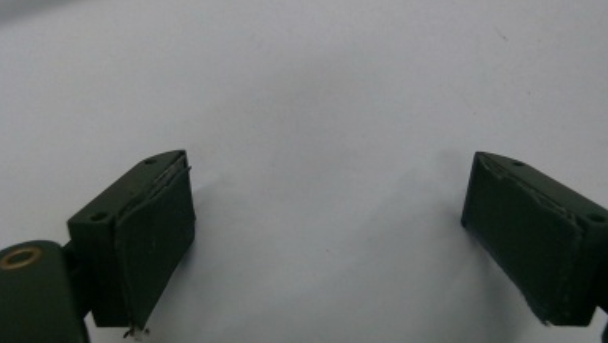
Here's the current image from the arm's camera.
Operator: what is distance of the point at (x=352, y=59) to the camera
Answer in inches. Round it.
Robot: 5 inches
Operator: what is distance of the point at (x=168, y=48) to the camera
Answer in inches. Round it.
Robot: 5 inches
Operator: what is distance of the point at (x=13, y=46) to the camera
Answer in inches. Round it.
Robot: 5 inches
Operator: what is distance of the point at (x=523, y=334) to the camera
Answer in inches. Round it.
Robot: 4 inches
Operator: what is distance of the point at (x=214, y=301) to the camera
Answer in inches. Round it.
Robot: 4 inches
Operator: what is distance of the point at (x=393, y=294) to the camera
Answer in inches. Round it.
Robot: 4 inches
